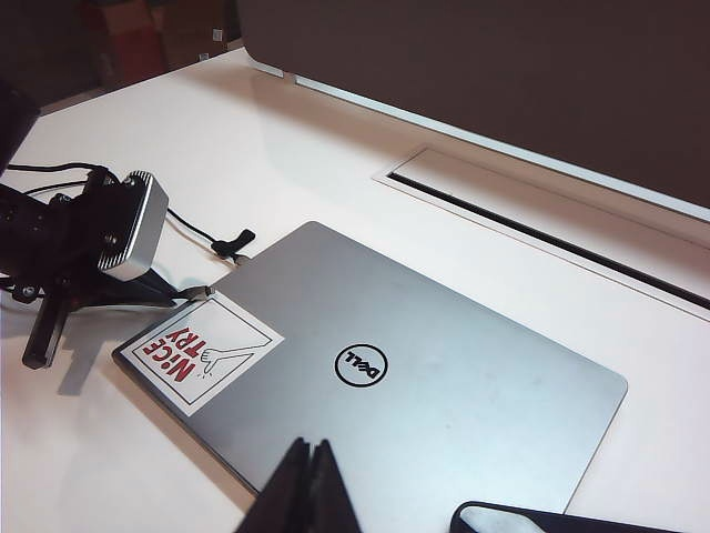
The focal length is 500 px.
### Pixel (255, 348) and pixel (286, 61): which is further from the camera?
pixel (286, 61)

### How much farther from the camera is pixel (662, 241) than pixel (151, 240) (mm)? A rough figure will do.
about 195 millimeters

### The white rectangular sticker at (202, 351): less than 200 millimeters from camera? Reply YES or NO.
NO

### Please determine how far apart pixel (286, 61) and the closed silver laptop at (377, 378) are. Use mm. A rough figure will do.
about 637 millimeters

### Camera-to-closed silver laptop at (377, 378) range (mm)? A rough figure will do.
about 374 millimeters

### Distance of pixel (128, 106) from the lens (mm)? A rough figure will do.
about 800 millimeters

